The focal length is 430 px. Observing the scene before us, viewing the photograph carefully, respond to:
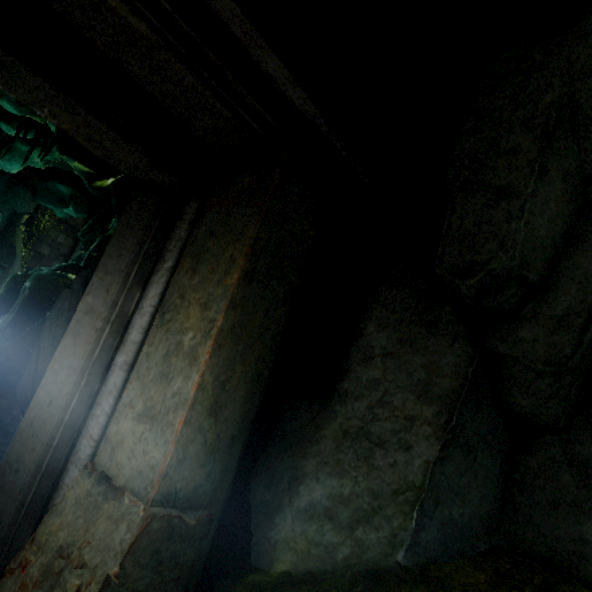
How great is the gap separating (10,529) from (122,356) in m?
1.42

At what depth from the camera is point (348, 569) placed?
110 inches

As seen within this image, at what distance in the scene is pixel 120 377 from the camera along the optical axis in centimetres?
317

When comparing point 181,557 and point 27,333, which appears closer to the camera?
point 181,557

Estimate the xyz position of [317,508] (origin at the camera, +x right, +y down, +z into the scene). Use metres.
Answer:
(0.13, 1.42, 3.10)

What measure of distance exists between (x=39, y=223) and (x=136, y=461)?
37684 mm

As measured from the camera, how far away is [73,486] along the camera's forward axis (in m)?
2.57

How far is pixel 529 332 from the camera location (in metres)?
3.18

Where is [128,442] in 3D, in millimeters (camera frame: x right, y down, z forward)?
(-994, 850, 2535)

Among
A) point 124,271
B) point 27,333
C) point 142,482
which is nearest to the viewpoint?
point 142,482

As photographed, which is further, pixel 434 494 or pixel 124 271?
pixel 124 271

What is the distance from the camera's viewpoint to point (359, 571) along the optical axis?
276 centimetres

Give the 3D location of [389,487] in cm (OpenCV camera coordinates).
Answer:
(59, 123, 302)

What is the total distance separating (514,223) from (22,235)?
37382 millimetres

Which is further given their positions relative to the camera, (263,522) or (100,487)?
(263,522)

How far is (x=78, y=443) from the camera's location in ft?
10.3

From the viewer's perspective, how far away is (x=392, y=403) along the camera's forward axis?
3306 mm

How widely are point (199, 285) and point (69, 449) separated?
1723 millimetres

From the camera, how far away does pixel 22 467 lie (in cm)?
320

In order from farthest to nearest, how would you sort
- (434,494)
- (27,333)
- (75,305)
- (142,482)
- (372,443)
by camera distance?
(27,333) > (75,305) > (372,443) > (434,494) > (142,482)

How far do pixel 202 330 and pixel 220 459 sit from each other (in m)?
0.79

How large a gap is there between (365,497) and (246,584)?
2.99 feet

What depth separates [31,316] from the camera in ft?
43.1
